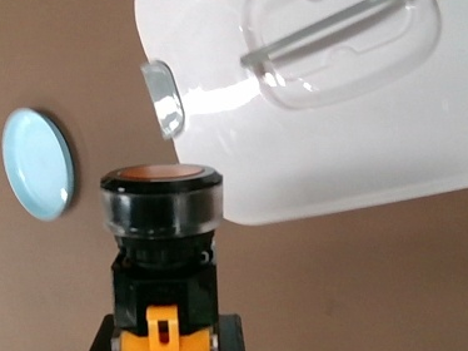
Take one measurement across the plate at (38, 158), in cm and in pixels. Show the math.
True span ~ 19.2 cm
Edges: (24, 108), (52, 219)
Span in the image = sqrt((52 - 24)**2 + (219 - 108)**2) = 114 px
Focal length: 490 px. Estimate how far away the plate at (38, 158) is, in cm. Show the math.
Distance = focal length * true span / span in the image = 490 * 19.2 / 114 = 82.5 cm
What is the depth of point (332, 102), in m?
0.322
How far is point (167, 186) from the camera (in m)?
0.120
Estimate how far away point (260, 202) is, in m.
0.379
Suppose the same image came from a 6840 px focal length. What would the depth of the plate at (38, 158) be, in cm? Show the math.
Distance = focal length * true span / span in the image = 6840 * 19.2 / 114 = 1152.0 cm
